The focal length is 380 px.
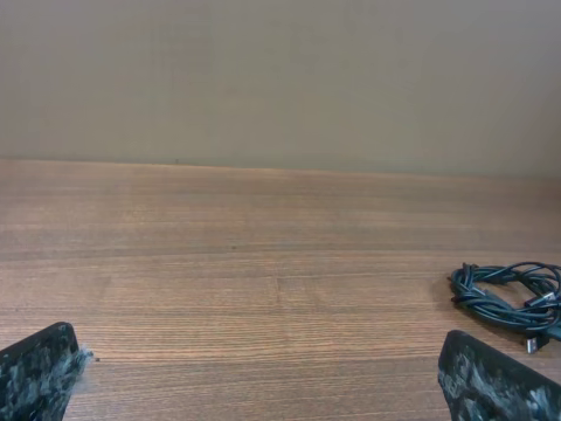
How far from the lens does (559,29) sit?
1.974 feet

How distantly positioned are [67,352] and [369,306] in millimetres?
318

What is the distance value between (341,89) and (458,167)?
0.897ft

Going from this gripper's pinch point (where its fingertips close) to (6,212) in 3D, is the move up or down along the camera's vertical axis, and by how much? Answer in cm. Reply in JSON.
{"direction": "up", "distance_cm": 3.2}

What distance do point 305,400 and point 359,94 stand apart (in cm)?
47.6

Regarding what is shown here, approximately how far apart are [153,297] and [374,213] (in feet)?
1.058

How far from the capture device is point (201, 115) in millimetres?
586

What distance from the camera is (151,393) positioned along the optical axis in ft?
0.862

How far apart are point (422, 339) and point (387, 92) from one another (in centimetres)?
41.1

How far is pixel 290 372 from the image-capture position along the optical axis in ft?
0.961

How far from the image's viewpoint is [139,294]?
346 mm

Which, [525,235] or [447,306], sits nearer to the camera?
[447,306]

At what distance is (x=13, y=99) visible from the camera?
0.528 m

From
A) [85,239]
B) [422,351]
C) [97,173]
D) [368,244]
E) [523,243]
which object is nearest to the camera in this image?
[422,351]

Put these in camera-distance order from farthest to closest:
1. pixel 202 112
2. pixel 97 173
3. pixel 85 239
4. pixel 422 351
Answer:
pixel 202 112 > pixel 97 173 > pixel 85 239 > pixel 422 351

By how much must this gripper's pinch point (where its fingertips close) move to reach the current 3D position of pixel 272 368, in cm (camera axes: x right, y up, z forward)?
(-0.1, -8.9, 19.9)

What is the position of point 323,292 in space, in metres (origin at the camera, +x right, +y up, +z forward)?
(0.042, -0.082, 0.378)

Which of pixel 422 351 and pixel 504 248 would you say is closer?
pixel 422 351

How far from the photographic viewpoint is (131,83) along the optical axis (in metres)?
0.546

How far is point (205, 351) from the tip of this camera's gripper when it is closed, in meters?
0.227

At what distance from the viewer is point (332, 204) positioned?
1.793 ft

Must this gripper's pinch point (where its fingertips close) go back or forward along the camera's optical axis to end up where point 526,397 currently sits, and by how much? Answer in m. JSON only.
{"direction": "back", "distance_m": 0.027}

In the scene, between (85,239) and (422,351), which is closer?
(422,351)

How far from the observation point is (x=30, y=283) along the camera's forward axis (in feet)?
1.117

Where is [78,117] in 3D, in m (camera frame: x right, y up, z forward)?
(-0.305, 0.140, 0.557)

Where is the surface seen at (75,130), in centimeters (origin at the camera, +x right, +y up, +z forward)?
(-31.4, 12.3, 56.4)

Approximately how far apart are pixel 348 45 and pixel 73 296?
494 millimetres
